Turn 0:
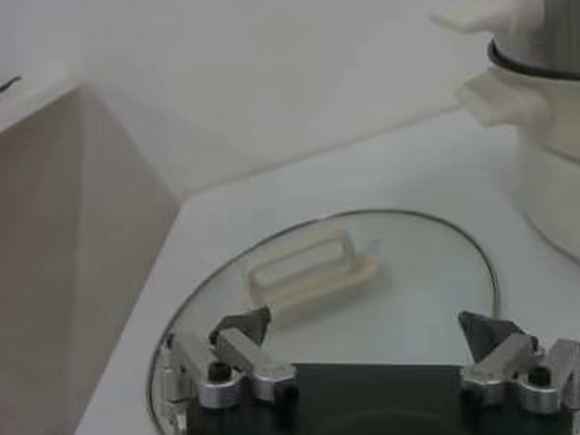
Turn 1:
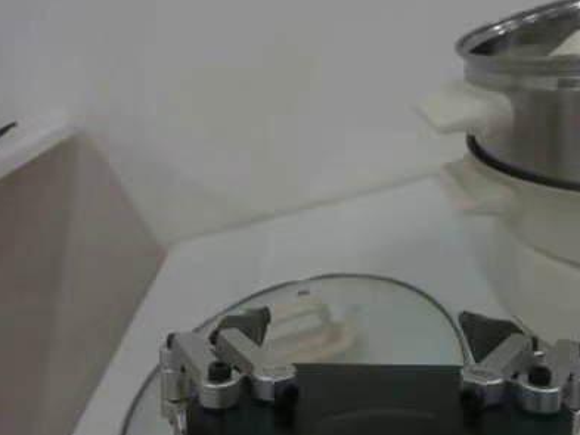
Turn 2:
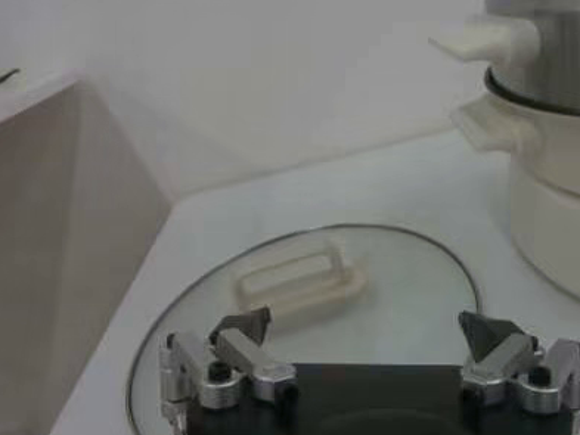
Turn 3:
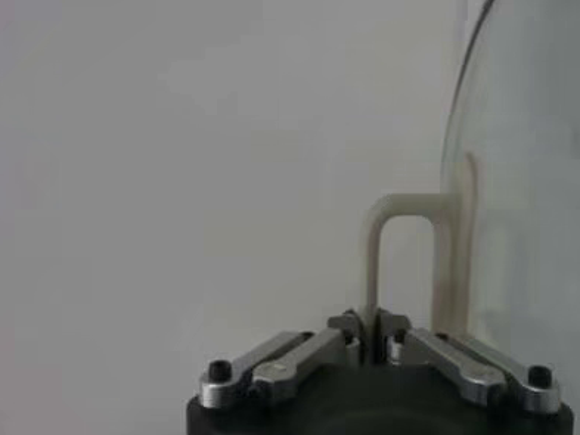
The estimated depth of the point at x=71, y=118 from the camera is 54.3 cm.
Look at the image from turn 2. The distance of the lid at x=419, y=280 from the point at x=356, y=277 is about 6.0 cm.
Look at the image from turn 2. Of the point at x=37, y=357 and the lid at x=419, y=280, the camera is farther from the point at x=37, y=357.
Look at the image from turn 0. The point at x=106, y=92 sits 66.0 cm from the camera.
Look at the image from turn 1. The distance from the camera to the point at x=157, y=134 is 67.3 cm.
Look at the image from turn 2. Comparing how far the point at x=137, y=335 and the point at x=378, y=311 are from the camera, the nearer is the point at x=378, y=311.
